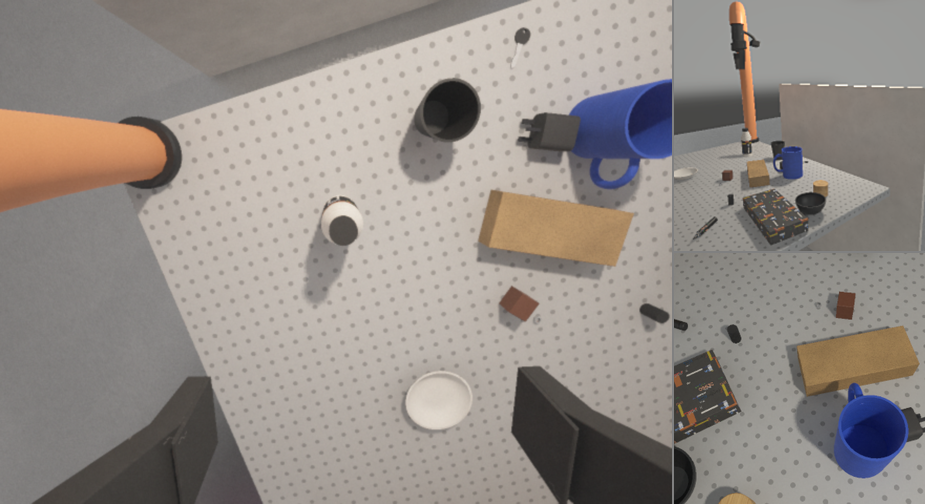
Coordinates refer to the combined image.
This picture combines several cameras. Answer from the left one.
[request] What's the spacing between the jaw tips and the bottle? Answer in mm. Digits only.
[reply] 280
